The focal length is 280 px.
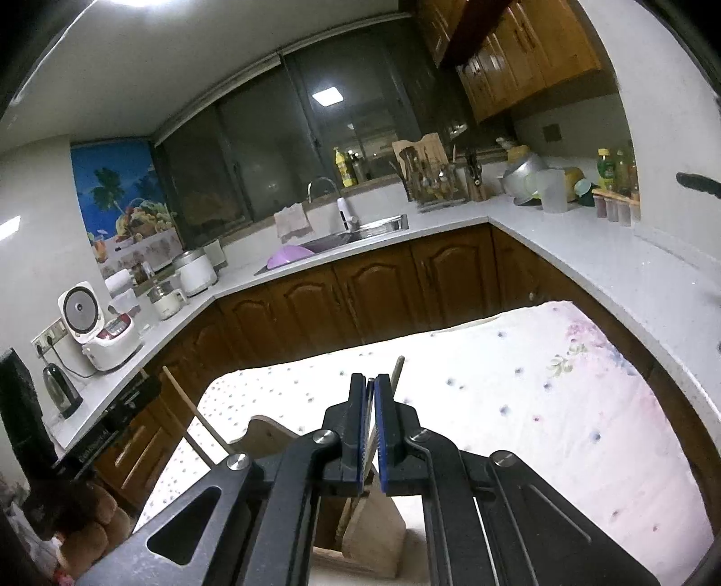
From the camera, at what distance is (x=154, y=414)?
2.719 feet

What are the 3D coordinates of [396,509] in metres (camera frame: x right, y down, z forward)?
(0.026, 0.173, 0.193)

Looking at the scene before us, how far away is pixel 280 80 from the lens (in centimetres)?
138.8

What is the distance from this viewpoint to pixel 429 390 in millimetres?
393

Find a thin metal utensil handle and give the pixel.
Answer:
[369, 406]

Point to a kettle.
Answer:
[61, 388]

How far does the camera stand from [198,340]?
119.4cm

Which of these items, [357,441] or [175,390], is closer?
[357,441]

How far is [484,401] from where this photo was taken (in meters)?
0.34

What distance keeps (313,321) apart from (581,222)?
4.018 feet

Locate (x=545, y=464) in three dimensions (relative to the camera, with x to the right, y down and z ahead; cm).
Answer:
(19.6, 16.9, 22.1)

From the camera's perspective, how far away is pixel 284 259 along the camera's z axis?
55.28 inches

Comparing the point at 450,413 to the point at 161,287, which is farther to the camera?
the point at 161,287

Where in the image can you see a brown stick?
[398, 374]

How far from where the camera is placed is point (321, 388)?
46.7 cm

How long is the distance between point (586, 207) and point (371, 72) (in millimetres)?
1524

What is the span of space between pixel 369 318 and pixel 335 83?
1566mm

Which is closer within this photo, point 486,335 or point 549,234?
point 486,335

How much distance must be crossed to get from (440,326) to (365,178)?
38.98 inches

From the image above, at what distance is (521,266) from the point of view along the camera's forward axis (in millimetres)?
796
